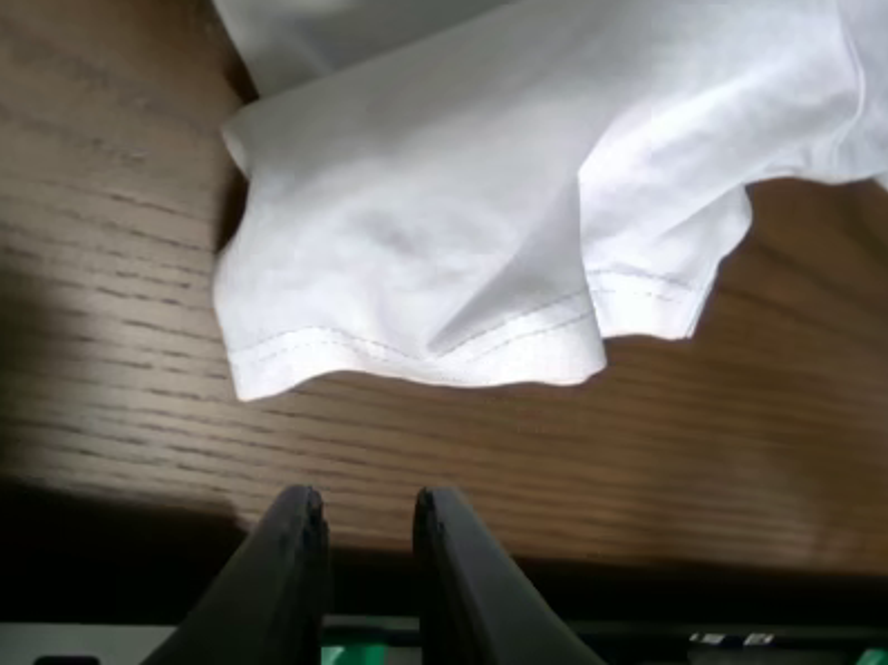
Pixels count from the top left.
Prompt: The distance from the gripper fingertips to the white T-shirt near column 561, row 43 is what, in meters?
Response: 0.119 m.

